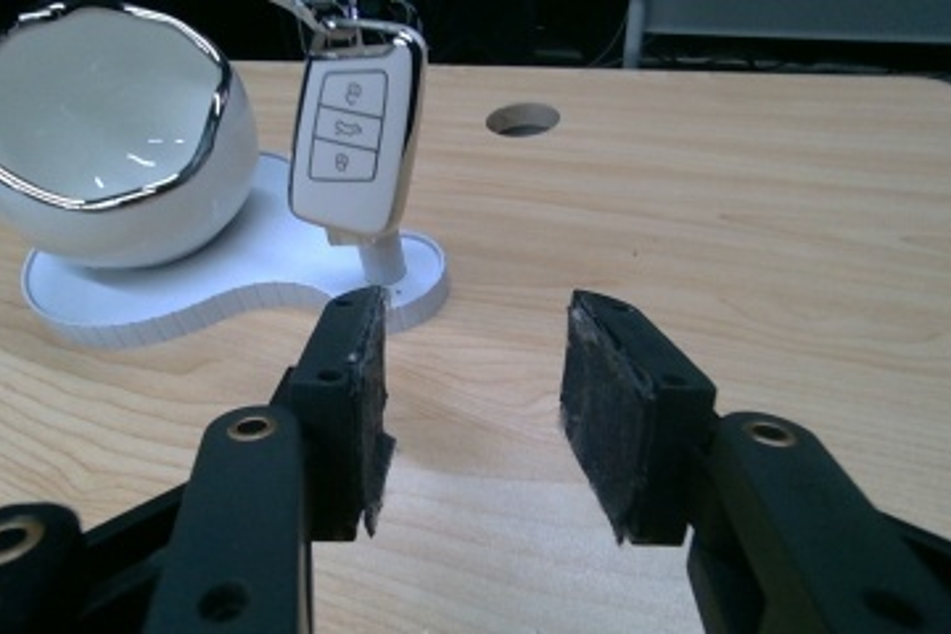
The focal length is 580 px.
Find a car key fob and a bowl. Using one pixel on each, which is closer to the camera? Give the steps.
Car key fob: at (365, 59), depth ≈ 16.8 cm
Bowl: at (101, 120), depth ≈ 31.1 cm
Compare the depths: 16.8 < 31.1
Closer: car key fob
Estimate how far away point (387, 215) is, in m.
0.19
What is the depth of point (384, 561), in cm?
18.8
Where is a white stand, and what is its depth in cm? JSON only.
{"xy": [268, 265], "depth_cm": 29.1}
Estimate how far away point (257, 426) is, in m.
0.07
